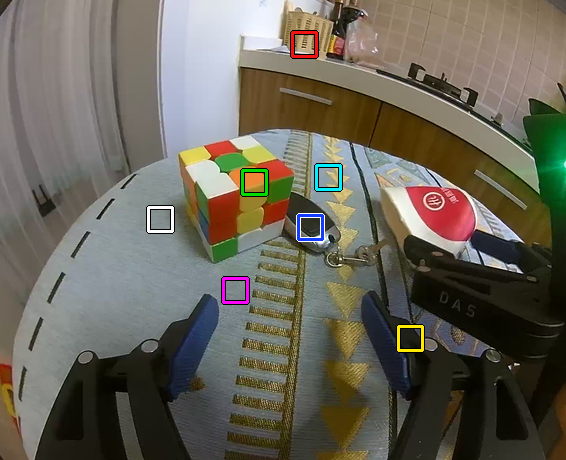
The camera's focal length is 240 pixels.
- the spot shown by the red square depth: 58.0 cm.
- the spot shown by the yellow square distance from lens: 7.4 cm.
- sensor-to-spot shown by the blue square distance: 17.1 cm.
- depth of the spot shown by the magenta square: 14.3 cm.
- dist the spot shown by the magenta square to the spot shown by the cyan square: 15.4 cm.
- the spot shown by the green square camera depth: 13.0 cm.
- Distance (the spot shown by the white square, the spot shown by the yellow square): 17.9 cm.
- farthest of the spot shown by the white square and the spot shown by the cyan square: The spot shown by the cyan square.
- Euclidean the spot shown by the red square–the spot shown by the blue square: 70.0 cm.
